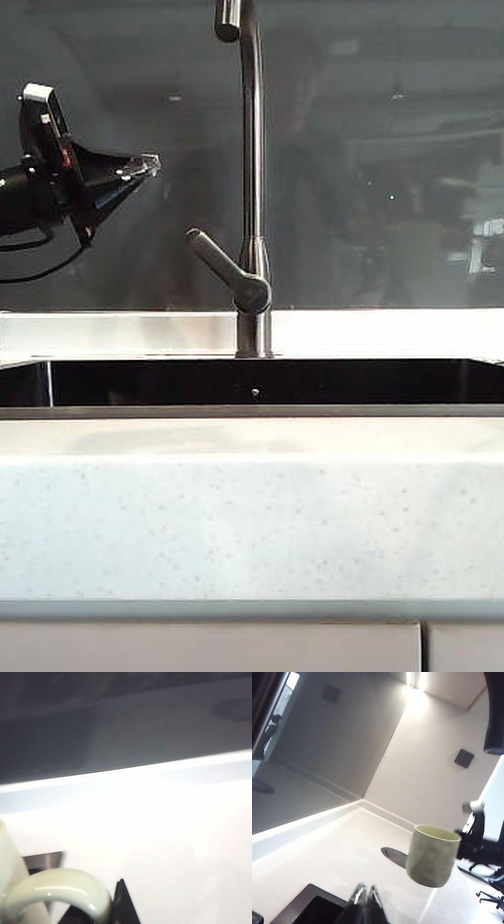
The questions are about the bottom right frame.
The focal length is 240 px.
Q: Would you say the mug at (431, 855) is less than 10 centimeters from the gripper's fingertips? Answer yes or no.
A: no
